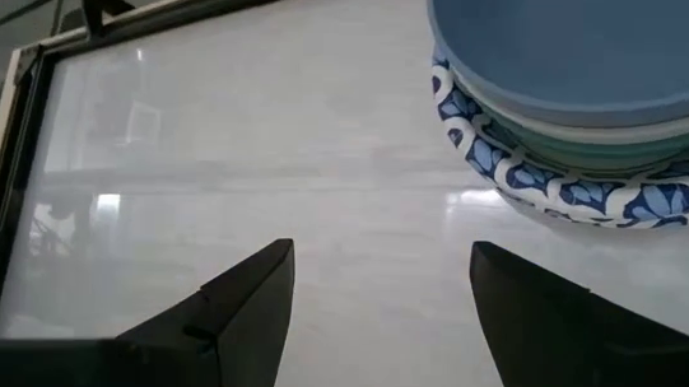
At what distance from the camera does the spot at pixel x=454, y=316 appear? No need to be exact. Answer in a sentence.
The depth is 11 inches.
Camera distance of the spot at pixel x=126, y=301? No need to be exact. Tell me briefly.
Depth: 19 inches.
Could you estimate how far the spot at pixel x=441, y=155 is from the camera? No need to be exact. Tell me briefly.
About 12 inches.
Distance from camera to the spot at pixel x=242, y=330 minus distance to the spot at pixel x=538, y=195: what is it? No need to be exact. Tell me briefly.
-6 inches, approximately.
